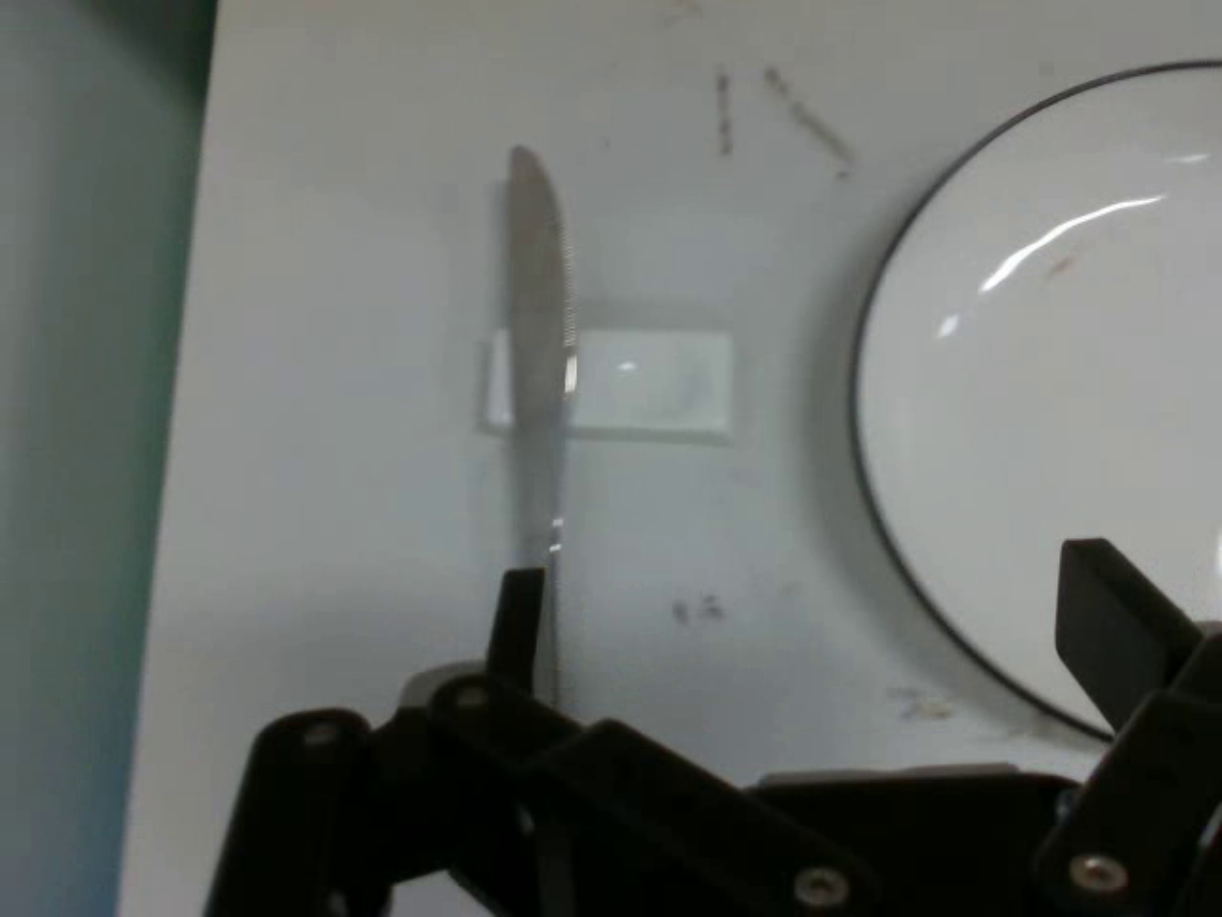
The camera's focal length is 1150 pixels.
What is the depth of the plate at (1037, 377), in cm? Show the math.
True size ≈ 15.7 cm
Edge pixels: (1037, 106), (1037, 702)
Size in the image = 702 − 106 = 596 px
Depth = focal length × true size ÷ size in the image = 1150 × 15.7 ÷ 596 = 30.3 cm
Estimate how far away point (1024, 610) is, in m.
0.31
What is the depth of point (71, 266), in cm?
41.9
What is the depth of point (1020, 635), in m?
0.30
